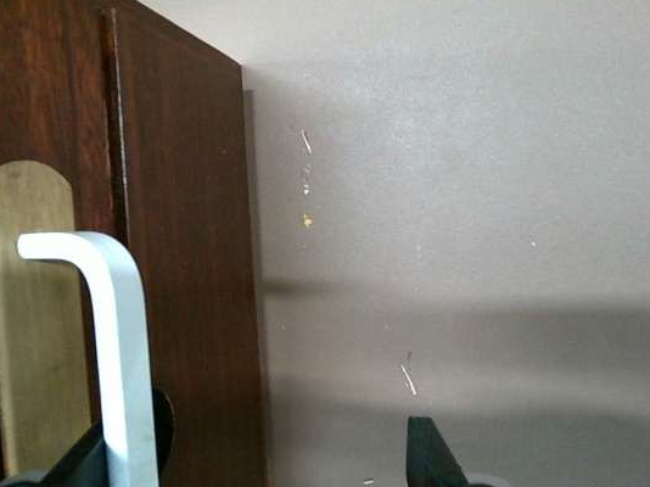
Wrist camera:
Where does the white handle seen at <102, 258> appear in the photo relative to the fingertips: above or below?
The white handle seen at <102, 258> appears above the fingertips in the photo.
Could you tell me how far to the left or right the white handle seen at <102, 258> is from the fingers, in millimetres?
Should be 43 millimetres to the left.
